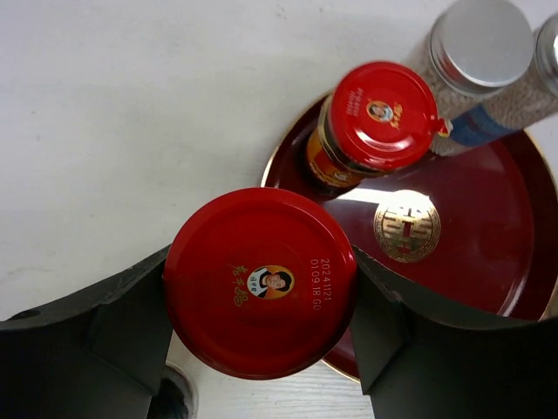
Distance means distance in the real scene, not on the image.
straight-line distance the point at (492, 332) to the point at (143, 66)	36 centimetres
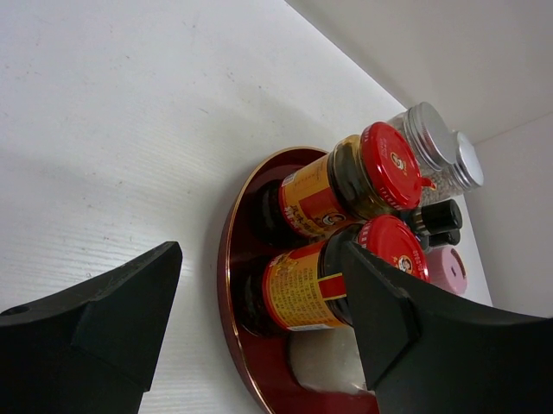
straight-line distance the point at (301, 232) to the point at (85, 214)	16 centimetres
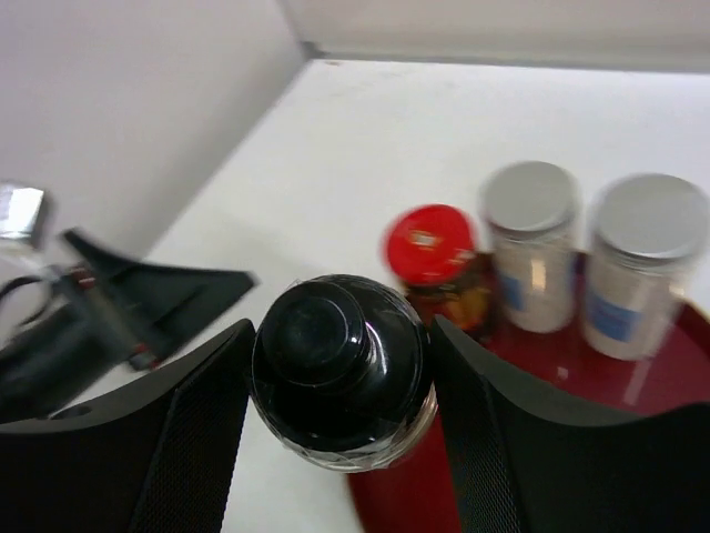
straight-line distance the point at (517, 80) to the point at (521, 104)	5 centimetres
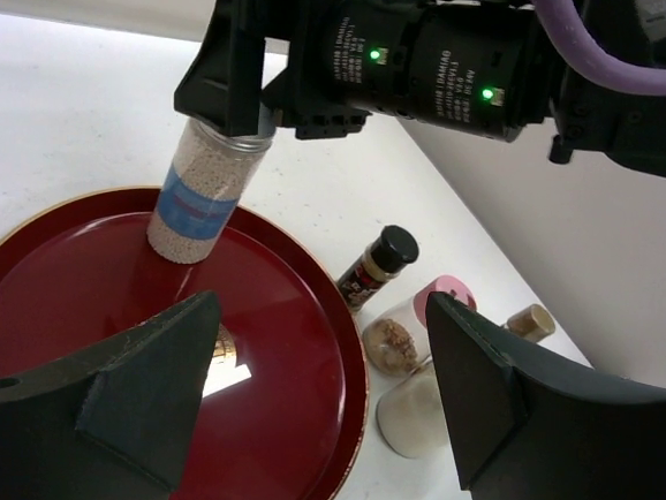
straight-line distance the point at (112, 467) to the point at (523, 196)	75 centimetres
